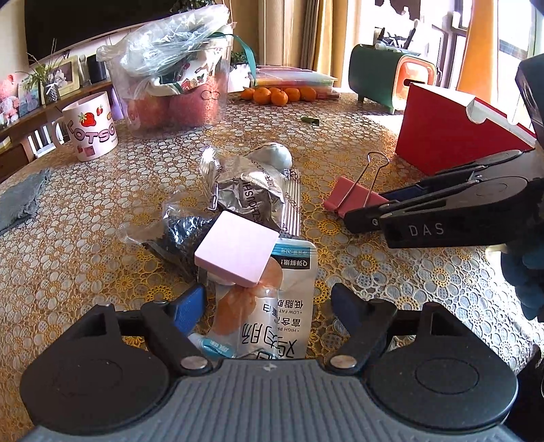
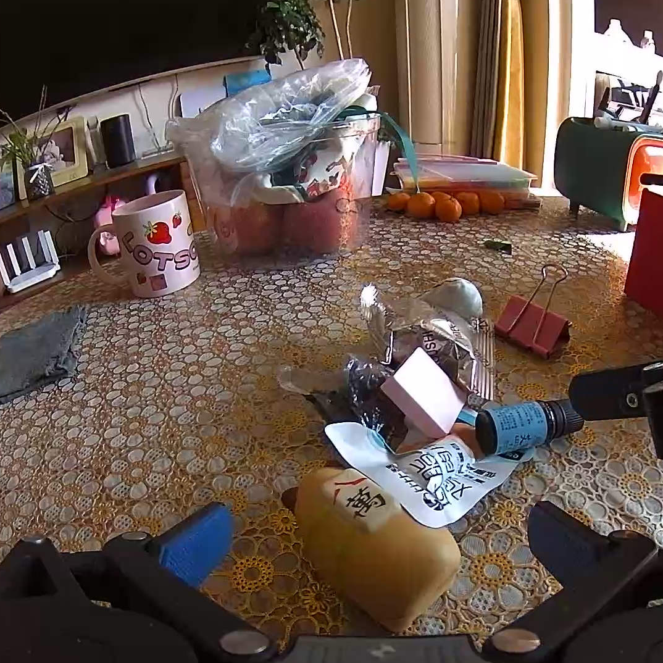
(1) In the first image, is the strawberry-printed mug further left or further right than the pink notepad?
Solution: Left.
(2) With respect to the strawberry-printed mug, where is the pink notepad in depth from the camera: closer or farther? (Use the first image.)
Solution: Closer.
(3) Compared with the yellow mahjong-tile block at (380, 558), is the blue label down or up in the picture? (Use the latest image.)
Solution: Up.
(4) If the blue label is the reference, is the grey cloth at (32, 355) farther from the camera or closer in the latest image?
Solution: Farther.
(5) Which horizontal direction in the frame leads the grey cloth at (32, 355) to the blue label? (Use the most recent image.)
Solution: Right.
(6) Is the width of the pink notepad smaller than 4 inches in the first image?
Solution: Yes.
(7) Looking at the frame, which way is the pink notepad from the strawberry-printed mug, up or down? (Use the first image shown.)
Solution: Down.
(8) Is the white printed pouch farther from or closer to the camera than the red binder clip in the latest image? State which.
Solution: Closer.
